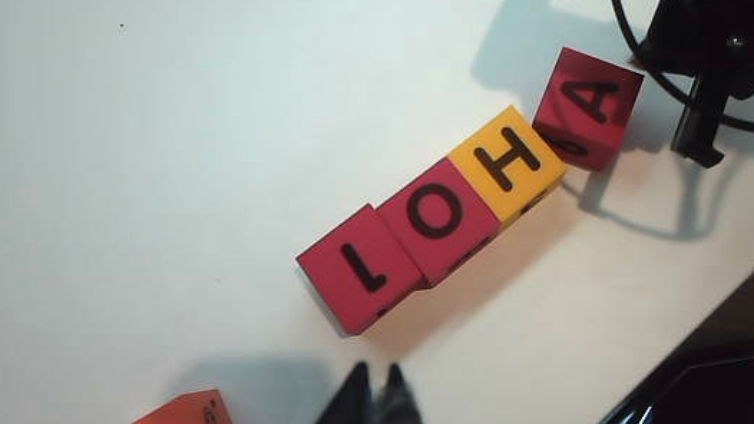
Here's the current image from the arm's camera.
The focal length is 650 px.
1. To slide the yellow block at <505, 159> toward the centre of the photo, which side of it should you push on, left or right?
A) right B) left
A
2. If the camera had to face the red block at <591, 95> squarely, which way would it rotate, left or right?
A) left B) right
B
